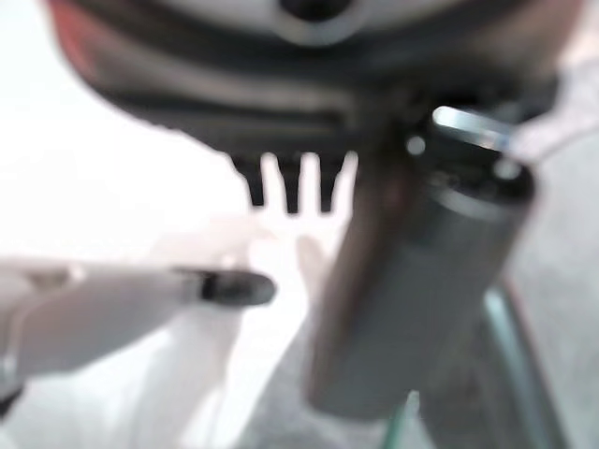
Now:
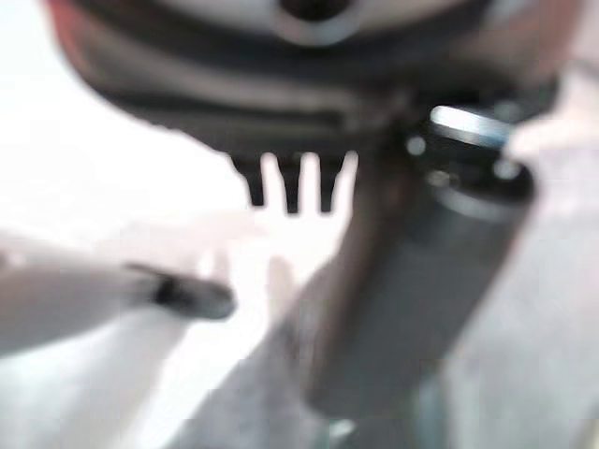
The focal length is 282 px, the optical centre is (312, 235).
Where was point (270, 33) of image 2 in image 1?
on the gripper
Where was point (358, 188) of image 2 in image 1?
on the gripper
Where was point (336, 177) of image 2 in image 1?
on the gripper
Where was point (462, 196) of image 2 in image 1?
on the gripper
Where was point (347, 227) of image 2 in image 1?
on the gripper
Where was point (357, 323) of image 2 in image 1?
on the gripper
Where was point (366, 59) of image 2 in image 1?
on the gripper
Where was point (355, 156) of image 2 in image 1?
on the gripper
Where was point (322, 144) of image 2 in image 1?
on the gripper
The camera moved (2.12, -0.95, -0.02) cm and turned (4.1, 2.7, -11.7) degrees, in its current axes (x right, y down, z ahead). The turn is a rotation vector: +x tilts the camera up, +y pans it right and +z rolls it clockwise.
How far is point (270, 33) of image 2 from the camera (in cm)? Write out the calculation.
In image 1: it moves with the camera, so can't triangulate
Depth ≈ 4.0 cm
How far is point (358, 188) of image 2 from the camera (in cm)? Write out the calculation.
In image 1: it moves with the camera, so can't triangulate
Depth ≈ 6.6 cm
